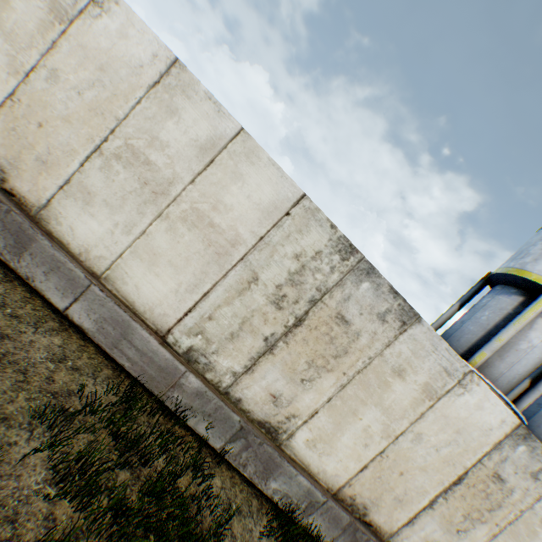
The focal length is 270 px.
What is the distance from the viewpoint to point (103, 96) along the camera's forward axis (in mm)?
3588

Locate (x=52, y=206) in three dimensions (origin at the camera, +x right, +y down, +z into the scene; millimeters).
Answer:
(-3007, -893, 3736)

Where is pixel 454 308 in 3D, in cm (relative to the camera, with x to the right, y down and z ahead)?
(915, 188, 1353)

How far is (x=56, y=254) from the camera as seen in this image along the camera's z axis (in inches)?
149

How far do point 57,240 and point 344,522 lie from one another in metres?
6.13

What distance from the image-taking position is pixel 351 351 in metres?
4.06

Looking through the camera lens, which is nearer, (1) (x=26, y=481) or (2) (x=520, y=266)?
(1) (x=26, y=481)

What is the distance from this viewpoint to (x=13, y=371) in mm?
2951

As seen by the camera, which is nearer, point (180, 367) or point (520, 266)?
point (180, 367)

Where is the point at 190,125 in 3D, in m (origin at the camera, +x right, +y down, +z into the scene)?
(-1.08, -1.96, 3.65)

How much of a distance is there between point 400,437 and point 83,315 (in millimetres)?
5128

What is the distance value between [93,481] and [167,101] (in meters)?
4.37

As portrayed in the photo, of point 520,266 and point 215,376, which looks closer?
point 215,376

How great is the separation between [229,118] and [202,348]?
128 inches

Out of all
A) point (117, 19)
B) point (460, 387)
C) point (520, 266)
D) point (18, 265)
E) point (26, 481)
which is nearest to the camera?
point (26, 481)

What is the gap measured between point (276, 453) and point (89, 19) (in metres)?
6.55

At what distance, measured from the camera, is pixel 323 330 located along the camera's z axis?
158 inches

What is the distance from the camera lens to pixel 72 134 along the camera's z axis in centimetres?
363

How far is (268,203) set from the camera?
12.4 ft

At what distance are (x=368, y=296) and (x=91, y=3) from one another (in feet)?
17.5

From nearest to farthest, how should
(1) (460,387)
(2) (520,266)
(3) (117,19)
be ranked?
(3) (117,19) < (1) (460,387) < (2) (520,266)

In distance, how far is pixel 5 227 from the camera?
12.2 ft

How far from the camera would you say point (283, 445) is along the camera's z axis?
166 inches
